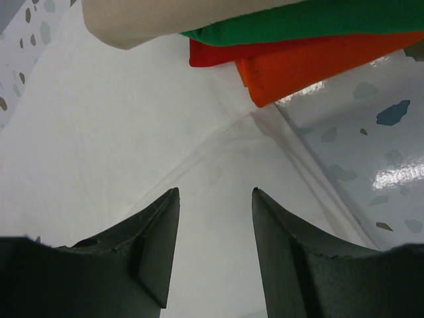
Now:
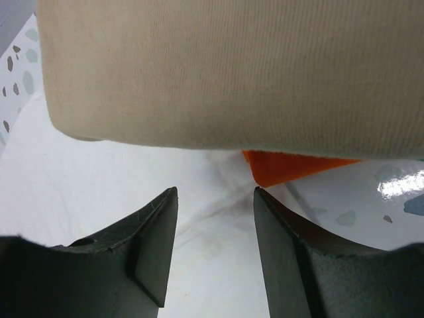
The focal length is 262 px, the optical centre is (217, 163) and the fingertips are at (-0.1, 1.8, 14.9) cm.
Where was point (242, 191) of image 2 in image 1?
[239, 116]
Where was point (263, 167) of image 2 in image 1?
[258, 84]
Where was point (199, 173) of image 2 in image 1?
[202, 102]
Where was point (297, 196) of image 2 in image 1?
[287, 118]
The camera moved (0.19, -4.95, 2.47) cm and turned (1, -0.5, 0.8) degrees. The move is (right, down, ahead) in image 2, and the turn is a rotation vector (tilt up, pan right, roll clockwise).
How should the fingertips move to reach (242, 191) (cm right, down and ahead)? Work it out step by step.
Same point in image 1: (239, 116)
Lens distortion: small
Corrected for the turn = (239, 116) rotated by (-1, 0.5, -0.8) degrees = (241, 120)
Parallax in y = 120 − 191 = -71 px
Pixels from centre = 120 − 163 = -43 px
Depth = (focal length × move down − pixels from centre × move ahead) ÷ parallax = (262 × (-4.95) − (-43) × 2.47) ÷ (-71) = (-1296.9 − (-106.21)) ÷ (-71) = -1190.69 ÷ (-71) = 16.8 cm
Right of the camera = (x − centre x) × depth ÷ focal length = (242 − 217) × 16.8 ÷ 262 = 1.6 cm
Down from the camera = (y − centre y) × depth ÷ focal length = (191 − 163) × 16.8 ÷ 262 = 1.8 cm
From the fingertips = (right, down, depth) − fingertips = (1.6, 1.8, 16.8) − (-0.1, 1.8, 14.9) = (1.7, 0.0, 1.9) cm
Between the fingers? maybe
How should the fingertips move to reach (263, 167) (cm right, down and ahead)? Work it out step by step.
Same point in image 1: (258, 84)
Lens distortion: small
Corrected for the turn = (258, 84) rotated by (-1, 0.5, -0.8) degrees = (259, 88)
Parallax in y = 88 − 167 = -79 px
Pixels from centre = 88 − 163 = -75 px
Depth = (focal length × move down − pixels from centre × move ahead) ÷ parallax = (262 × (-4.95) − (-75) × 2.47) ÷ (-79) = (-1296.9 − (-185.25)) ÷ (-79) = -1111.65 ÷ (-79) = 14.1 cm
Right of the camera = (x − centre x) × depth ÷ focal length = (263 − 217) × 14.1 ÷ 262 = 2.5 cm
Down from the camera = (y − centre y) × depth ÷ focal length = (167 − 163) × 14.1 ÷ 262 = 0.2 cm
From the fingertips = (right, down, depth) − fingertips = (2.5, 0.2, 14.1) − (-0.1, 1.8, 14.9) = (2.6, -1.6, -0.8) cm
Between the fingers? maybe
